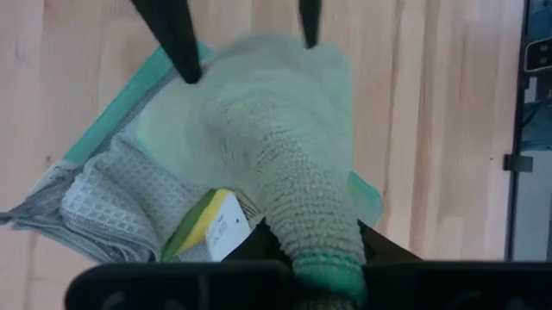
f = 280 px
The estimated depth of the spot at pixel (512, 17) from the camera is 42 cm.
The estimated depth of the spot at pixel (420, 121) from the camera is 37 cm.
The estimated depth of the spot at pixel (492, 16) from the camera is 41 cm.
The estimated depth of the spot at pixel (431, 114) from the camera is 38 cm.
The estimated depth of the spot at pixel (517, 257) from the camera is 43 cm.
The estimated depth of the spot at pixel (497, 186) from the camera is 42 cm.
